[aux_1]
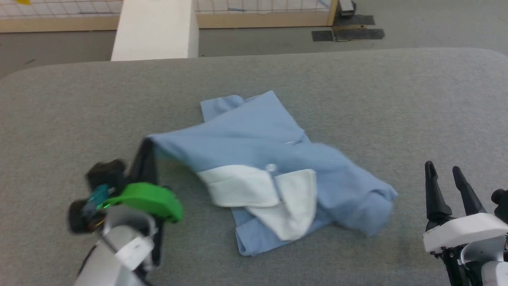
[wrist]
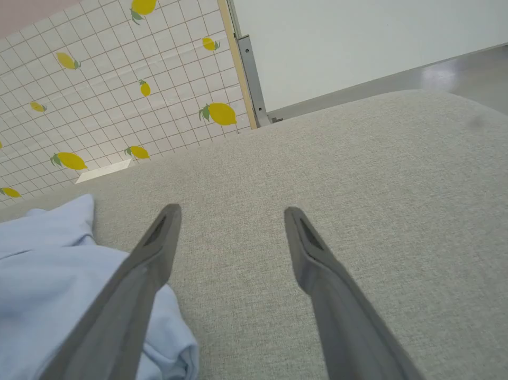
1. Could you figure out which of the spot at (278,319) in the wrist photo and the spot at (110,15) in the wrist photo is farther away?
spot at (110,15) in the wrist photo
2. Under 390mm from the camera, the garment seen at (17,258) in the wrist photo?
yes
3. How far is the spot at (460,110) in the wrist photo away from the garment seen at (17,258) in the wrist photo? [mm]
500
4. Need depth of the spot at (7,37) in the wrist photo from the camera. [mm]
636
